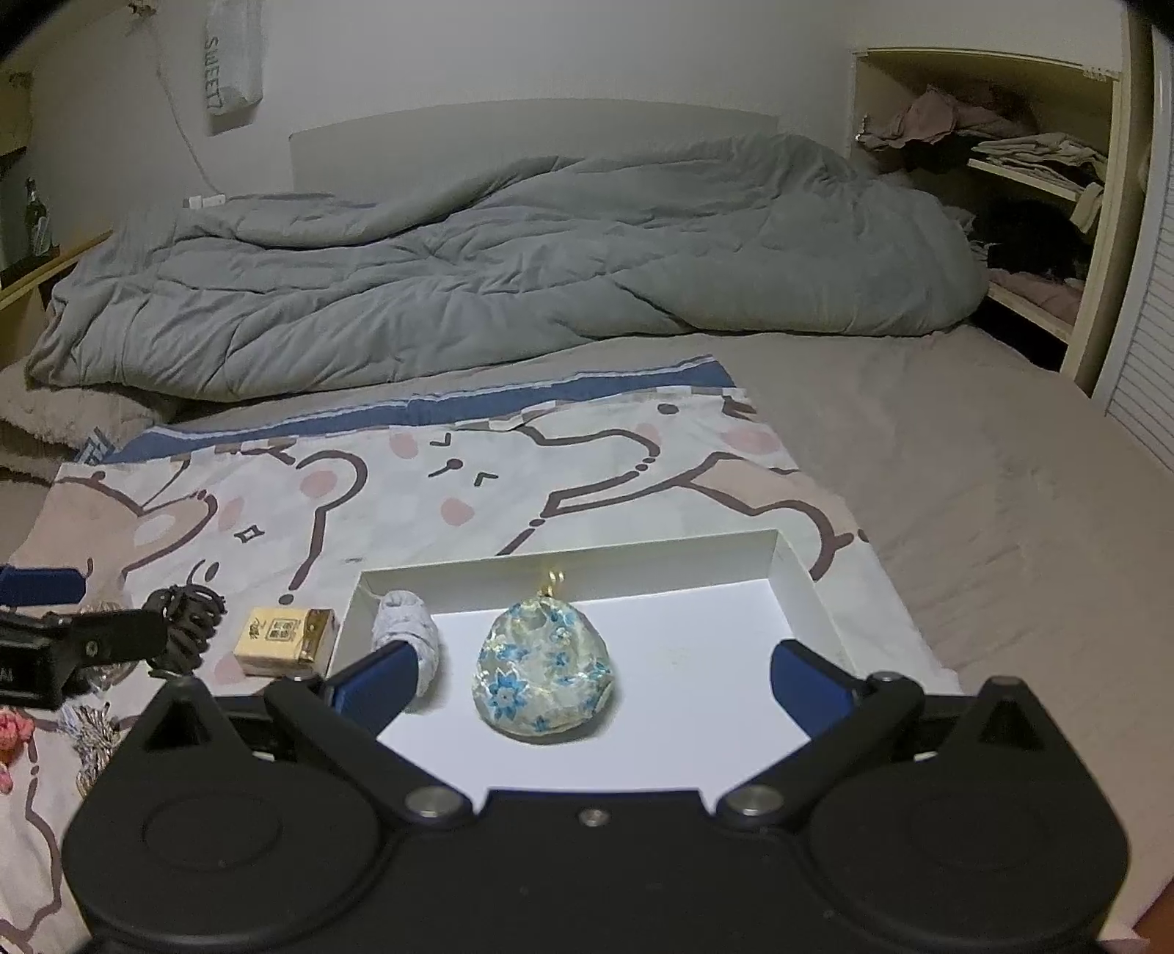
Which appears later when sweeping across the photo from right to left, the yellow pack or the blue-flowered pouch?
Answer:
the yellow pack
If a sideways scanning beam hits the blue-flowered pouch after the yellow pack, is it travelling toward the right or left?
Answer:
right
